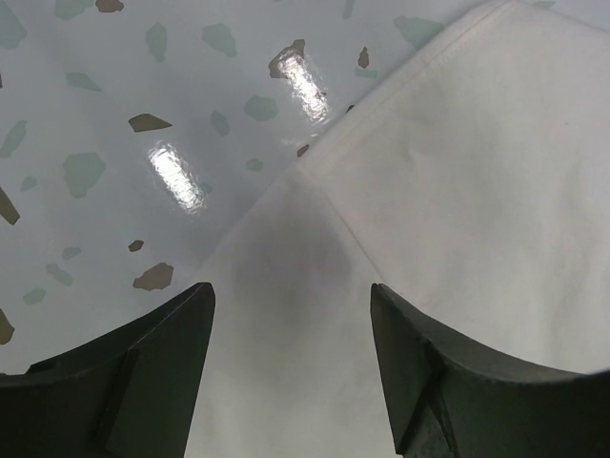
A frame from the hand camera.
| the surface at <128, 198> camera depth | 17.1 cm |
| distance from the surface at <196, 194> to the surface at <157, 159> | 2.3 cm |
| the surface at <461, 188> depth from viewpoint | 17.8 cm |
